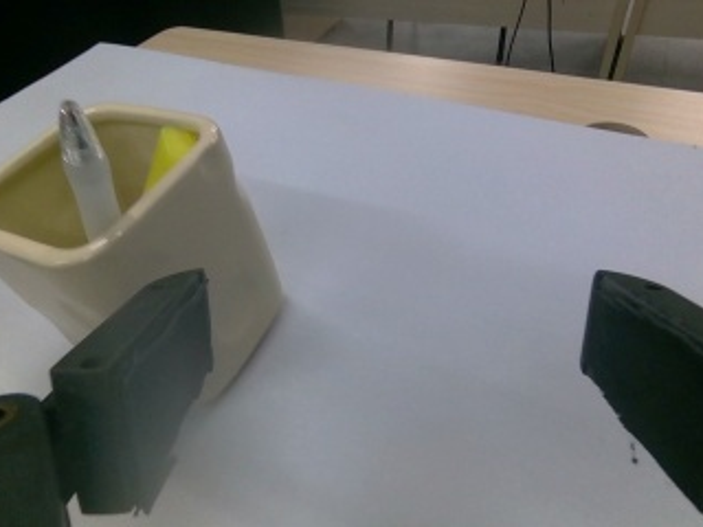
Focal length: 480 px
Query: Should the cup at (x=187, y=227) be moved right or left so that it lands in the horizontal middle of the photo?
Result: Right.
Query: Left or right: in which direction does the pen at (x=86, y=167) need to move to be horizontally centred, with the camera kept still?
Result: Right.
